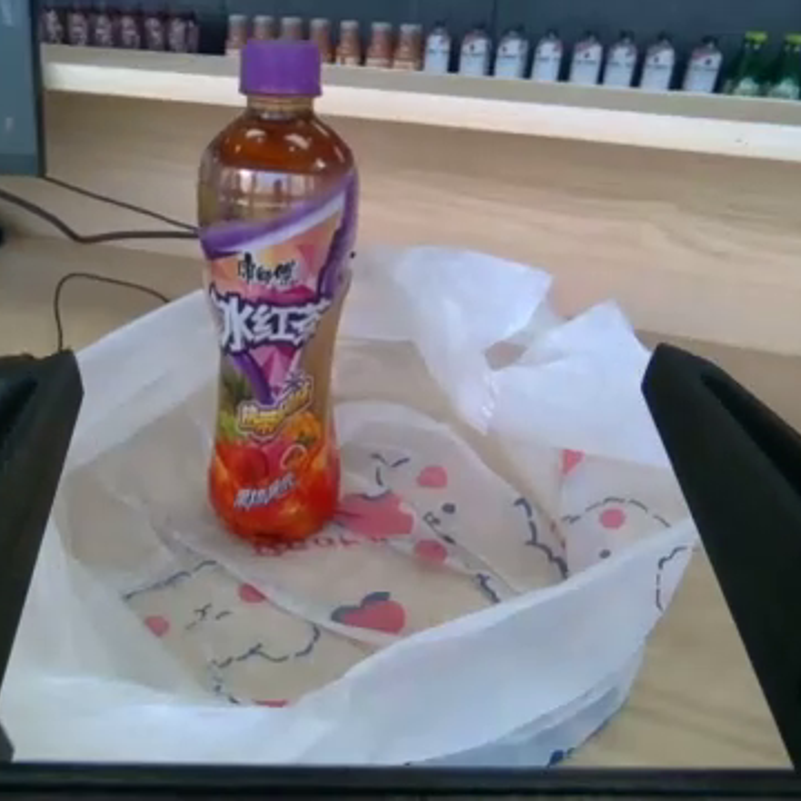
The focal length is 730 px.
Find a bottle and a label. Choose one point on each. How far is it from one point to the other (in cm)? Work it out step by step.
Bottle: pixel (277, 190), depth ~ 25.7 cm
Label: pixel (272, 334), depth ~ 28.4 cm
Difference in the image plane ~ 4.9 cm
Depth difference = 28.4 - 25.7 = 2.7 cm
Distance = sqrt(difference in the image plane**2 + depth difference**2) = sqrt(4.9**2 + 2.7**2) = 5.6 cm
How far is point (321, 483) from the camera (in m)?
0.345
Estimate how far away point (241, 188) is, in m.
0.262
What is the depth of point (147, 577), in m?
0.333
